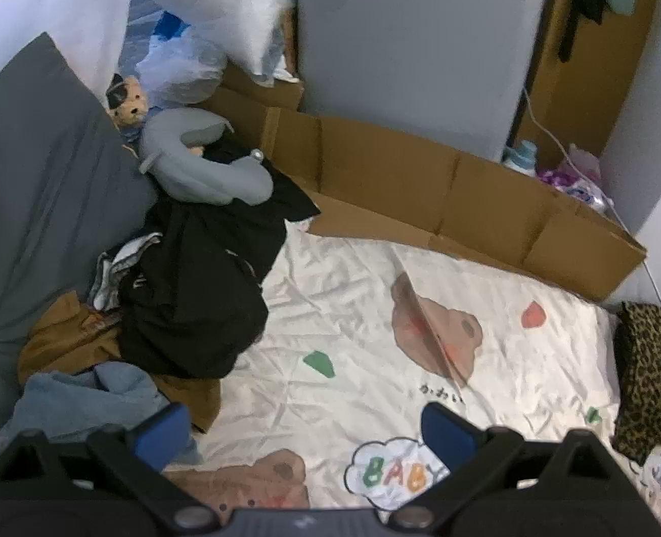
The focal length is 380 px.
distance between the sheet at (359, 326) and the spot at pixel (505, 329) ... 11.5 inches
distance between the neck pillow at (207, 175) and the spot at pixel (450, 73) ... 19.8 inches
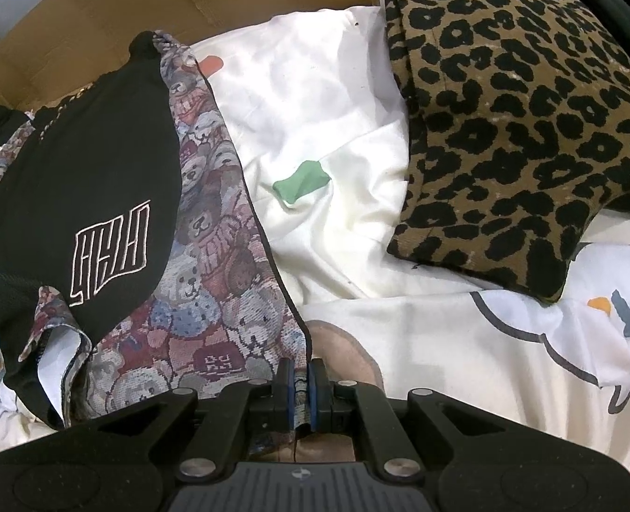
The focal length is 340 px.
distance between the brown cardboard box at (129, 19) and the white sheet at (335, 122) ... 17.3 inches
distance between the spot at pixel (204, 72) and the leopard print pillow at (517, 131) ... 13.0 inches
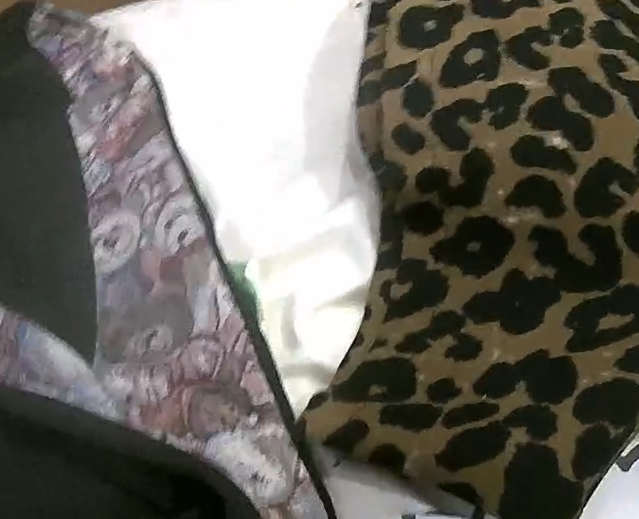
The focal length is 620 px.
distance between the spot at pixel (8, 360) and the leopard-print cloth at (622, 175) ... 9.3 inches
distance between the spot at pixel (170, 16) and the spot at pixel (394, 446) ... 14.3 inches
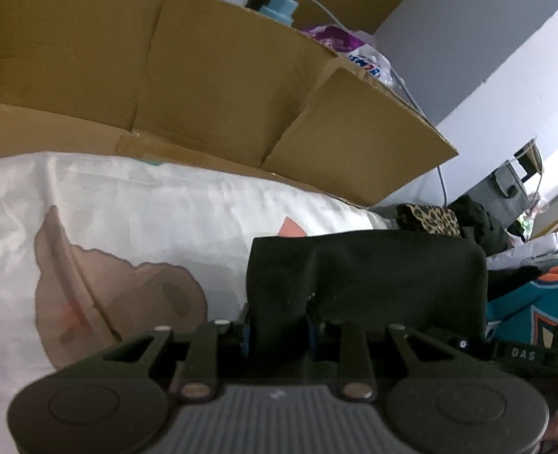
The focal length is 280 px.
distance between the cardboard box at (213, 82) and the white printed bedsheet at (150, 220) ... 7.3 inches
distance between the spot at pixel (314, 142) and the spot at pixel (110, 338) ... 13.4 inches
